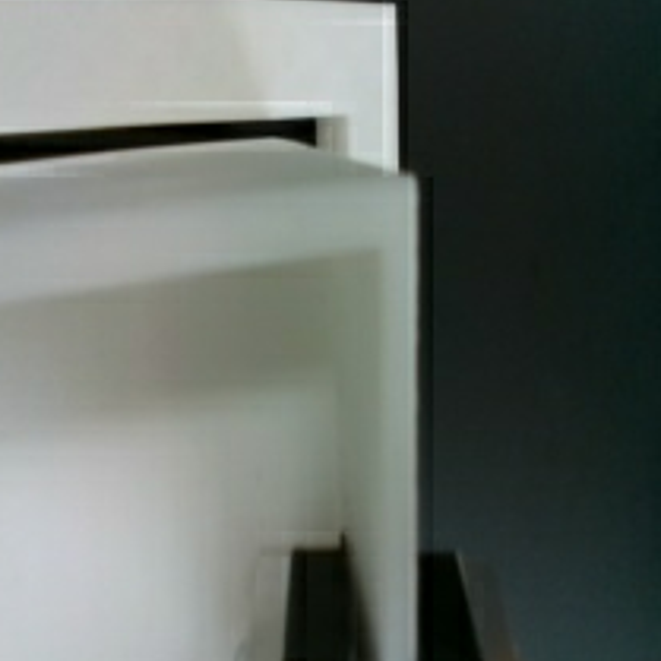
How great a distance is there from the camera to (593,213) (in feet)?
0.860

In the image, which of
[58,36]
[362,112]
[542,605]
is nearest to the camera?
[58,36]

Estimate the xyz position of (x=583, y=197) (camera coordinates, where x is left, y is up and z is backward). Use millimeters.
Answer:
(-131, 39, -258)

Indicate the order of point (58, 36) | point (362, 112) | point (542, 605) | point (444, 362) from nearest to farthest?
point (58, 36), point (362, 112), point (444, 362), point (542, 605)

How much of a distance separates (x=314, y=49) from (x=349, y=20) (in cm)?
1.4

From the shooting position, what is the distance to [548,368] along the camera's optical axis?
26.2 centimetres

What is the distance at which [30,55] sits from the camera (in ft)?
0.430

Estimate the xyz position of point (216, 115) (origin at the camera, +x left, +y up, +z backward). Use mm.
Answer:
(35, 37, -153)

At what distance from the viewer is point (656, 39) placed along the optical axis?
0.268 m

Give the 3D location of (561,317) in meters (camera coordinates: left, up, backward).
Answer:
(-0.121, 0.004, -0.261)

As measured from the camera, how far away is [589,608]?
0.975ft

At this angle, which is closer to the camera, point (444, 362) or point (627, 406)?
point (444, 362)

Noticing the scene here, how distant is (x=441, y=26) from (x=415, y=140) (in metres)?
0.029

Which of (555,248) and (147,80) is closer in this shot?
(147,80)

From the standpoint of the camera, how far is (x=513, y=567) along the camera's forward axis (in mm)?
268

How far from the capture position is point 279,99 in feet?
0.525

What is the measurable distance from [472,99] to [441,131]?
0.018m

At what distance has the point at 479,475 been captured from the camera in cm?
25.2

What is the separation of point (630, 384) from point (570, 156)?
95 mm

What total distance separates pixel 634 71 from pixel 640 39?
0.010 meters

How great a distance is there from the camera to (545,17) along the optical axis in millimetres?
235

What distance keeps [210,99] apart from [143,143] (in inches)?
1.09

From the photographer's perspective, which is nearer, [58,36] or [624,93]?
[58,36]
